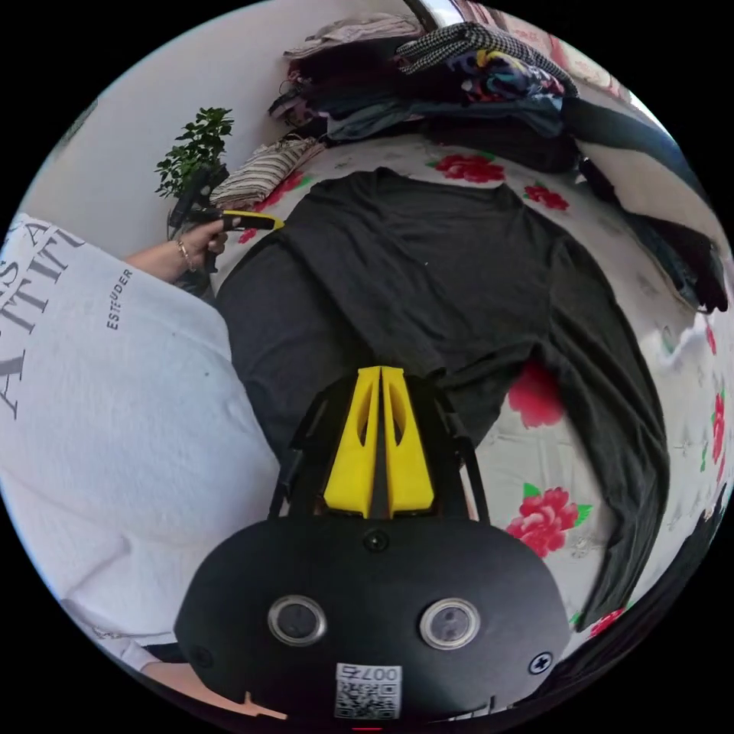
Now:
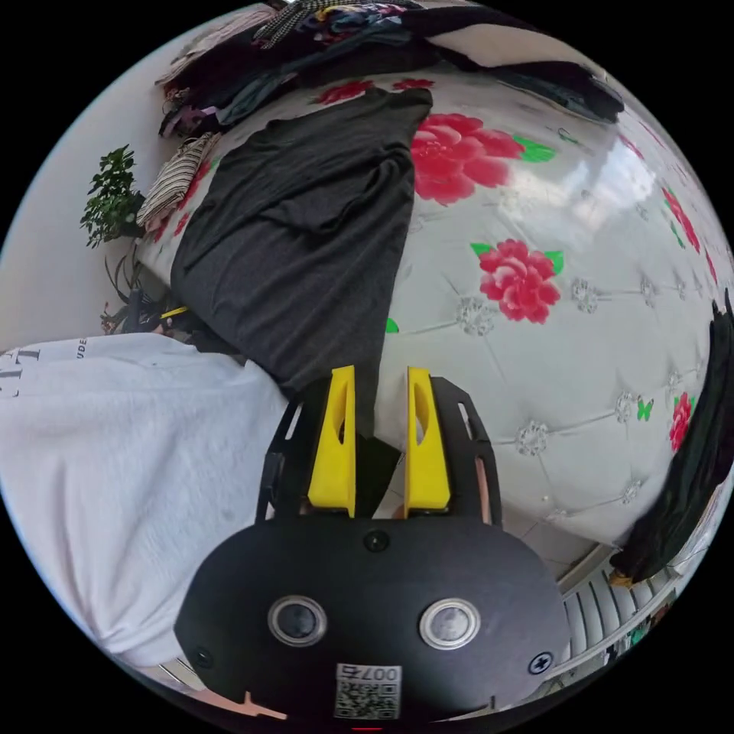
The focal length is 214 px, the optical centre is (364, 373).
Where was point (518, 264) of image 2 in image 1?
[550, 514]
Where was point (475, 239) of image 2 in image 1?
[531, 479]
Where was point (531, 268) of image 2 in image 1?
[557, 519]
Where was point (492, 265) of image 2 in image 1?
[529, 510]
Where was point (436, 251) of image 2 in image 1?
[491, 478]
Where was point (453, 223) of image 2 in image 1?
[522, 453]
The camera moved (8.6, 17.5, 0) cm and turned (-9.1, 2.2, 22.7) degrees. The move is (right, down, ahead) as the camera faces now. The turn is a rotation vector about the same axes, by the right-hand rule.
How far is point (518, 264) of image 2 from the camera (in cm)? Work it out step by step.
In image 1: (550, 514)
Lens distortion: too large to triangulate
Depth by eye ≈ 19.9 cm
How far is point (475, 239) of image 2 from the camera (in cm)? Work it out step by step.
In image 1: (531, 479)
Lens distortion: too large to triangulate
Depth by eye ≈ 21.4 cm
